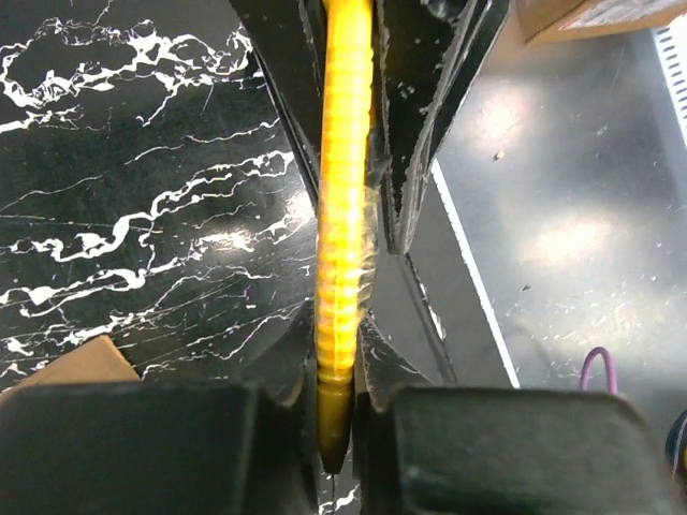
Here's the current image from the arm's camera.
In camera coordinates, point (x=497, y=282) has a depth of forty-seven centimetres.
Seen from the camera, point (x=40, y=146) lies at a depth of thirty-six centimetres.
The depth at point (x=147, y=191) is thirty-eight centimetres.
